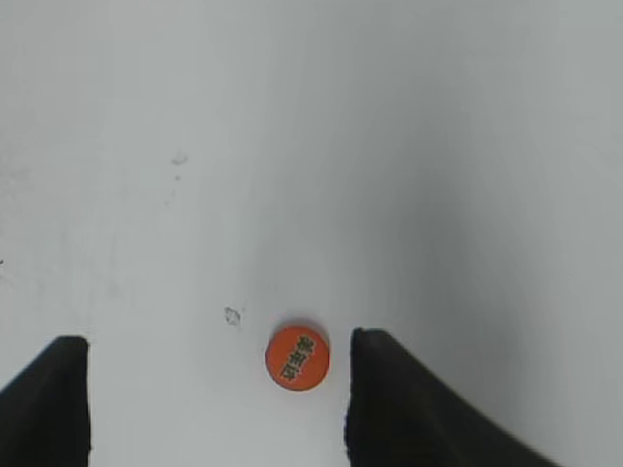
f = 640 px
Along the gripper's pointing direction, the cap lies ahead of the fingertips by 13.9 cm.
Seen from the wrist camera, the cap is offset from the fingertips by 3.6 cm to the right.
